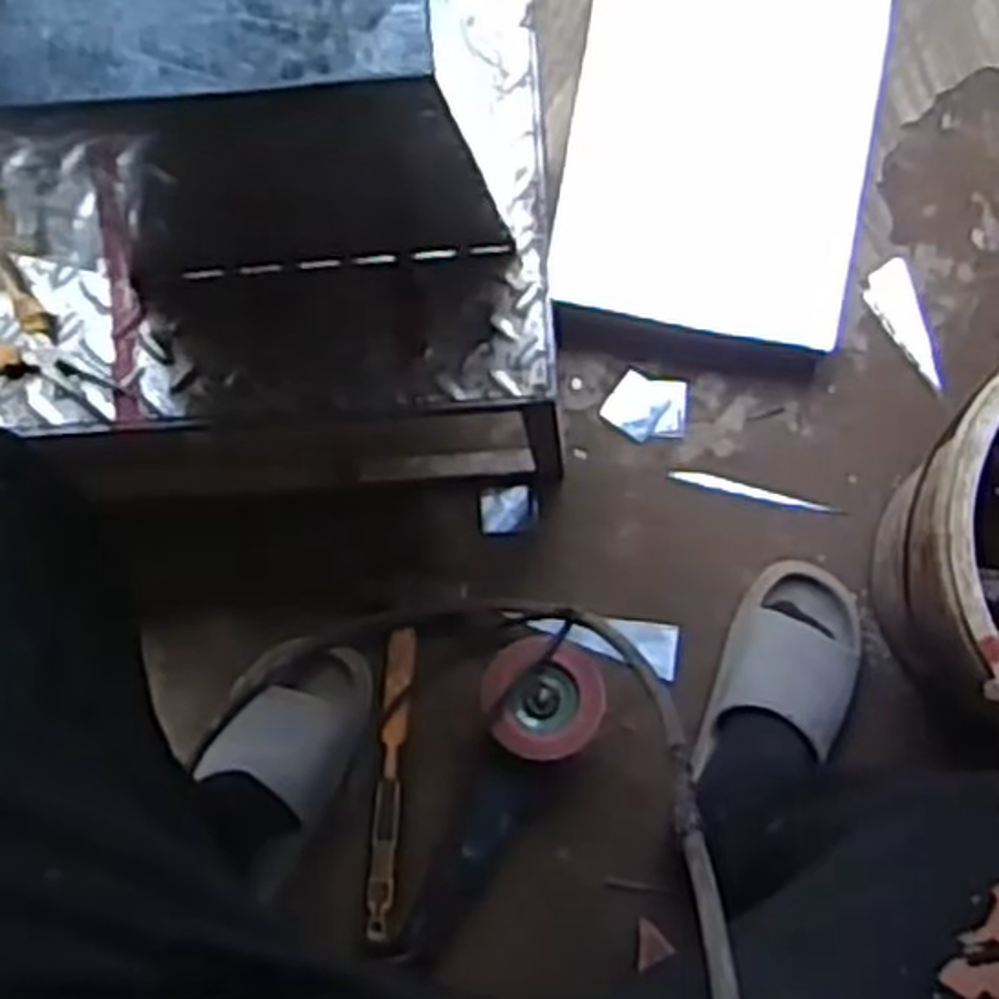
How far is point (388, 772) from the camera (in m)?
1.02
